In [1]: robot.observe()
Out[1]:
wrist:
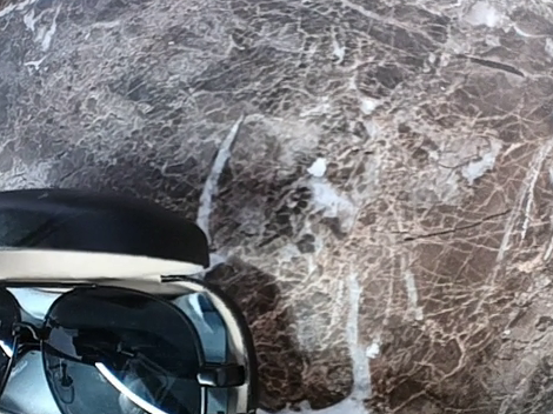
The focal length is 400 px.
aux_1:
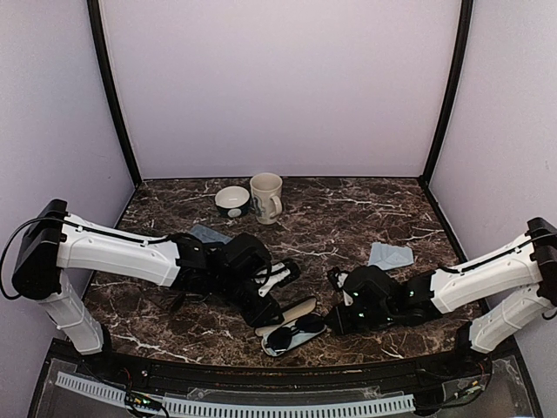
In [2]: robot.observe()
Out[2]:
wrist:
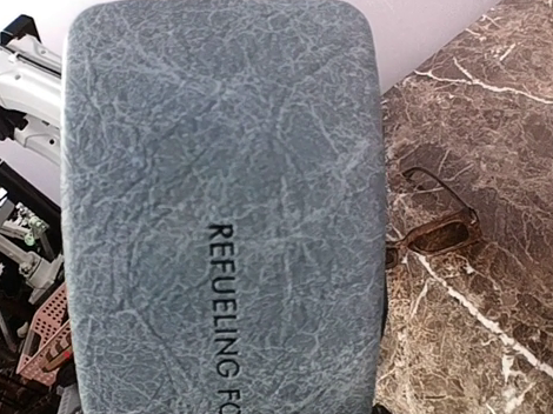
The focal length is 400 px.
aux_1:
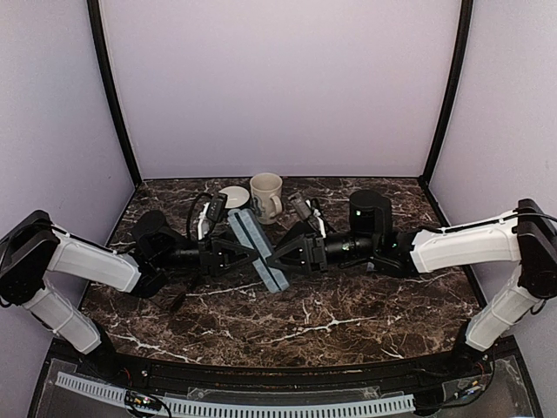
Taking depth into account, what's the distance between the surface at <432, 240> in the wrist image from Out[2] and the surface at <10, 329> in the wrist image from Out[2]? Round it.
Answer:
128 in
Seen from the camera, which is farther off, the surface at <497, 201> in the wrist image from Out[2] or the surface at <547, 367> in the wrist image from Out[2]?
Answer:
the surface at <497, 201> in the wrist image from Out[2]
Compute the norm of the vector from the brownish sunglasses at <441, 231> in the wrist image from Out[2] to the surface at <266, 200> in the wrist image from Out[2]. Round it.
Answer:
12 in
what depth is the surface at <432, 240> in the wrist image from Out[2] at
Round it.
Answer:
14 in
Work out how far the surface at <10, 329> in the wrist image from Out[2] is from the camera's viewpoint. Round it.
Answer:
100 in
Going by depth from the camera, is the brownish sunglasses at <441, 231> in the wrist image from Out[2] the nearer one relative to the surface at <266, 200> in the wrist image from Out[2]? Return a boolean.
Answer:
false
